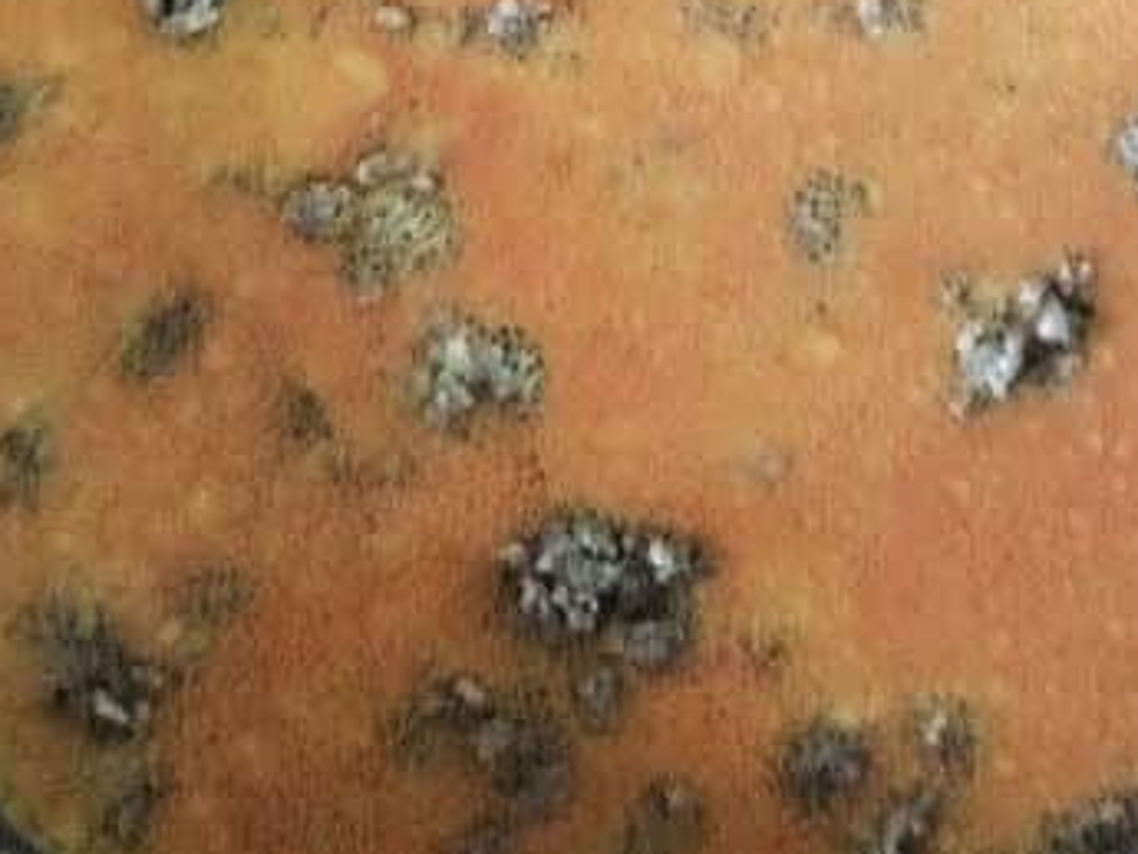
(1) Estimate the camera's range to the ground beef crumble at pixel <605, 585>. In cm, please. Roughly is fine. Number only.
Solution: 74
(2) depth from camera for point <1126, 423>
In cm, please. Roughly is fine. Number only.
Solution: 75
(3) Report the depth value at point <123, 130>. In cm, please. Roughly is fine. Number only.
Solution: 74
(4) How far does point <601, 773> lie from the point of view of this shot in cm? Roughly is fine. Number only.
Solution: 73
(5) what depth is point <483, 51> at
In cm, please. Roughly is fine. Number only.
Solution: 75
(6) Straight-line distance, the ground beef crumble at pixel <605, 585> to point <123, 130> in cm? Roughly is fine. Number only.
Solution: 11
